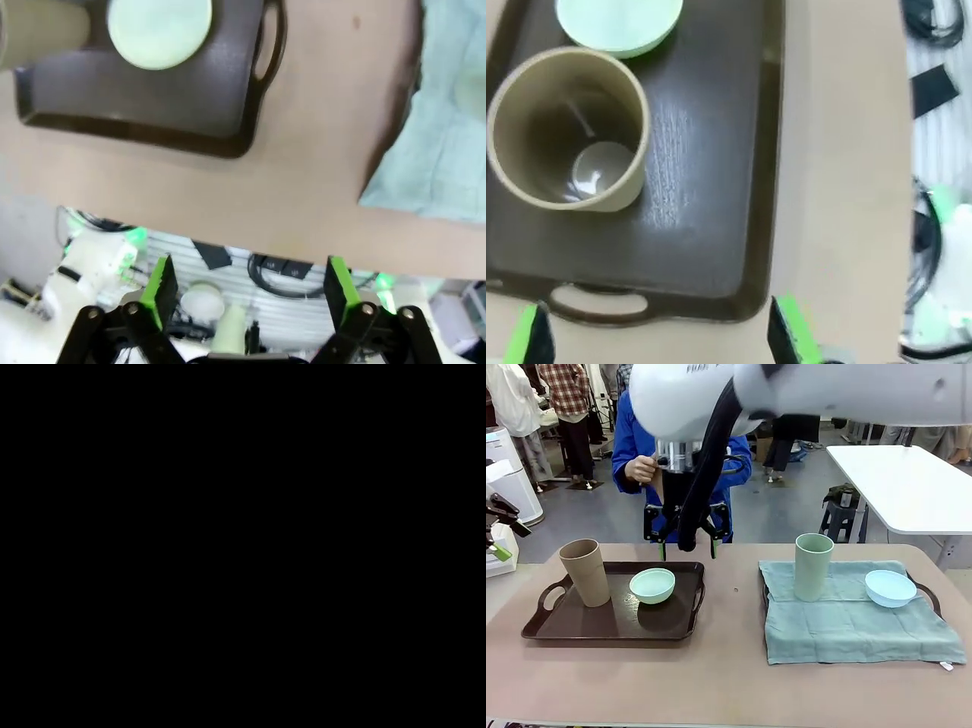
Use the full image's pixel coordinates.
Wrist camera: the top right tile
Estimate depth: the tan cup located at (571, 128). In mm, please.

~296 mm

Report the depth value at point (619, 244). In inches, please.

~13.5 in

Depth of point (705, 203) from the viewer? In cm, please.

~36.1 cm

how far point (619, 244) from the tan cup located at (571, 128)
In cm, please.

~11.2 cm

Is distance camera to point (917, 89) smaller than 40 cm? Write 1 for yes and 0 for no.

0

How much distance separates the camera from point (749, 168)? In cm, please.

~37.4 cm

